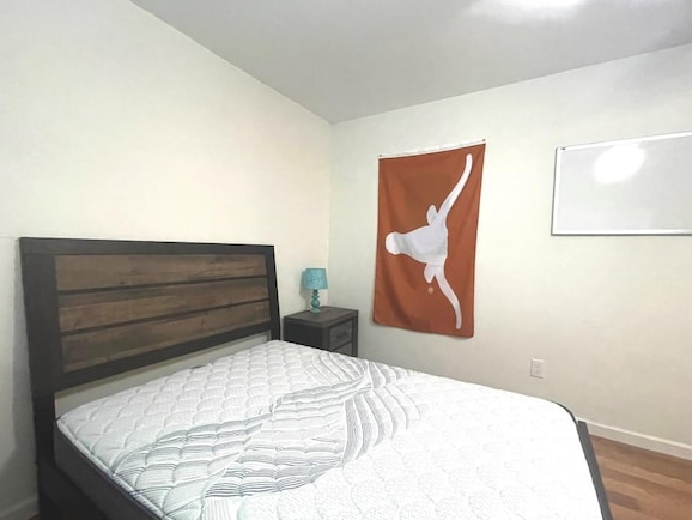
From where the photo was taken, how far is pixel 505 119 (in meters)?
2.28

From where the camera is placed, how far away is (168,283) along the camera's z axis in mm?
1711

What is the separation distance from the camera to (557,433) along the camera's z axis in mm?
1102

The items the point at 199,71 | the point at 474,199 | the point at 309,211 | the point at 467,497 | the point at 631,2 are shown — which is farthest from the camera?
the point at 309,211

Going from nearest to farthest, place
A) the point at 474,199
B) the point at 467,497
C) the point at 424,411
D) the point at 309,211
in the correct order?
1. the point at 467,497
2. the point at 424,411
3. the point at 474,199
4. the point at 309,211

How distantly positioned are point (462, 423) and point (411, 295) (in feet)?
5.00

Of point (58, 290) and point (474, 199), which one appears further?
point (474, 199)

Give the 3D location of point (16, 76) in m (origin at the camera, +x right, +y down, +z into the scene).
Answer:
(-1.31, -0.73, 1.28)

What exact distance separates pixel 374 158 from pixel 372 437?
234 centimetres

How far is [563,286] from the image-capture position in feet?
6.93

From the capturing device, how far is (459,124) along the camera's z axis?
2.45 metres

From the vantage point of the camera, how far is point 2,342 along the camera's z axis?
49.8 inches

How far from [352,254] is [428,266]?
74 cm

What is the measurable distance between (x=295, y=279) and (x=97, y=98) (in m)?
1.71

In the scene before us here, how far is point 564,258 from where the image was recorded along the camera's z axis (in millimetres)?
2105

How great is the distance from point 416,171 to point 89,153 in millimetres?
2109

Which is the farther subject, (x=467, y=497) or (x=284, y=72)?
(x=284, y=72)

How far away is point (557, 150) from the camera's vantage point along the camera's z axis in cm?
211

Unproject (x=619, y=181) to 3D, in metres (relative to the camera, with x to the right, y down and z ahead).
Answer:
(1.68, -0.48, 1.94)

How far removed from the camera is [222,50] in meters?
1.98

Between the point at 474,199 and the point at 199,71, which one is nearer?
the point at 199,71

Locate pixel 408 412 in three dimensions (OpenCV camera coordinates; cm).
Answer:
(25, 60, 122)

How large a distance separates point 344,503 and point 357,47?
2.19 meters
